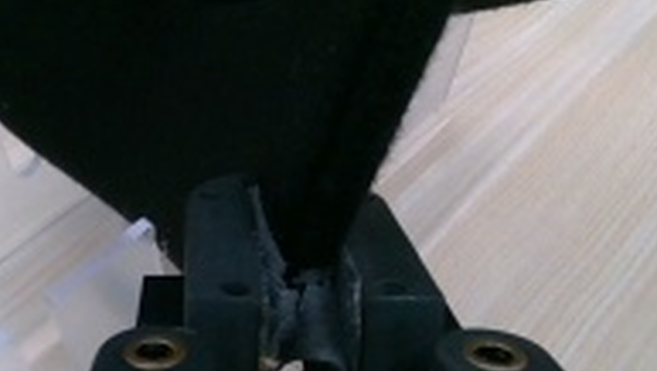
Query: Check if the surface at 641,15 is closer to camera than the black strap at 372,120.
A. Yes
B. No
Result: B
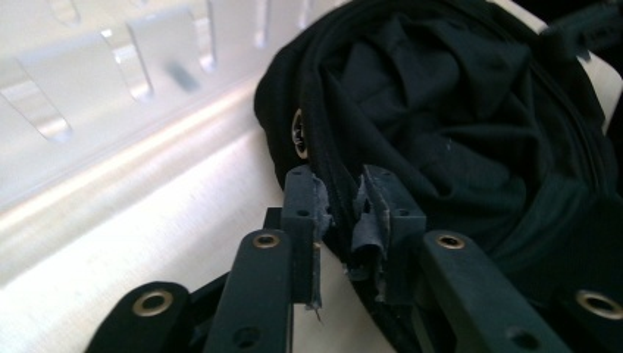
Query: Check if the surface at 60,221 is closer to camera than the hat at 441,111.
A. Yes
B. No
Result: A
